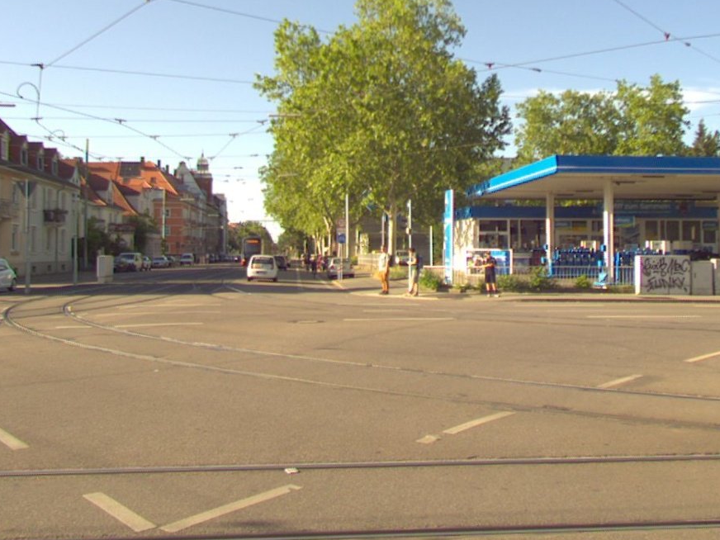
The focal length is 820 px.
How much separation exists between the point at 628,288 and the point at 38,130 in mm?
24046

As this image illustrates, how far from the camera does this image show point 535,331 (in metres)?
16.5

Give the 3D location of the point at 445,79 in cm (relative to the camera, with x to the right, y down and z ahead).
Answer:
(484, -1040, 4560)

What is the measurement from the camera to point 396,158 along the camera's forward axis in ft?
152

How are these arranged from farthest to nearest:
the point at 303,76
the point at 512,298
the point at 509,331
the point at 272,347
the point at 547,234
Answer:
1. the point at 303,76
2. the point at 547,234
3. the point at 512,298
4. the point at 509,331
5. the point at 272,347

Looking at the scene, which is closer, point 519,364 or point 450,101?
point 519,364

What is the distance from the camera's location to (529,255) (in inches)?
1930

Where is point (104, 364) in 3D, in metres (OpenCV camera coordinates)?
(-3.60, 1.28, 11.75)

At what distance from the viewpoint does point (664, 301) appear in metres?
30.4

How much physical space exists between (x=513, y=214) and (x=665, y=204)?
9.03 metres

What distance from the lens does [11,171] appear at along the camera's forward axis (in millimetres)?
61776

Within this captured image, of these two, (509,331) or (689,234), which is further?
(689,234)

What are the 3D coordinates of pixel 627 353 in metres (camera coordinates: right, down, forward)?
(4.02, 1.21, 12.40)

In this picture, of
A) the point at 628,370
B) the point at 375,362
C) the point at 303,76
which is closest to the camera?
the point at 628,370

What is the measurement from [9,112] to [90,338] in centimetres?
2643

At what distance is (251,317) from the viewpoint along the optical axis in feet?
71.0

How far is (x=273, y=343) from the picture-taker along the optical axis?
14406mm

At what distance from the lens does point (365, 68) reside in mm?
45975

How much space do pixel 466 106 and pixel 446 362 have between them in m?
37.1

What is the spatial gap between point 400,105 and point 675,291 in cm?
1912

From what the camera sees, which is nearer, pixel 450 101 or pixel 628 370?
pixel 628 370

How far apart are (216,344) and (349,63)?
108 ft

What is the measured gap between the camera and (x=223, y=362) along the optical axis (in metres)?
12.0
